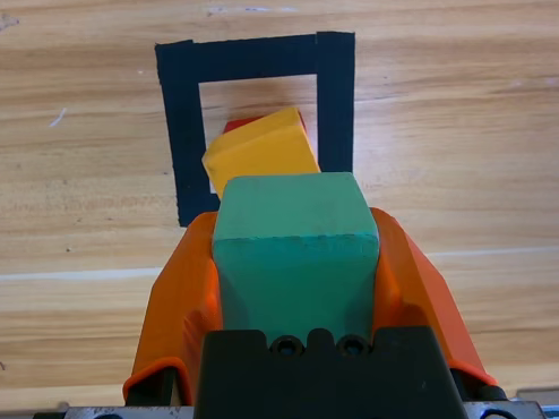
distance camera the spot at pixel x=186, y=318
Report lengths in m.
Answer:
approx. 0.092 metres
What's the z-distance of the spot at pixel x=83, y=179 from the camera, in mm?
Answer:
approx. 251 millimetres
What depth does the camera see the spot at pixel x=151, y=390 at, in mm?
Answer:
approx. 82 millimetres
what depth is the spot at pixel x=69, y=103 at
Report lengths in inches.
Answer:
approx. 9.2 inches
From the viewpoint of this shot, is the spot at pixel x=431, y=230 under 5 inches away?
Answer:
no
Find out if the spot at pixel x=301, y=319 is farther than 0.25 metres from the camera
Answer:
no
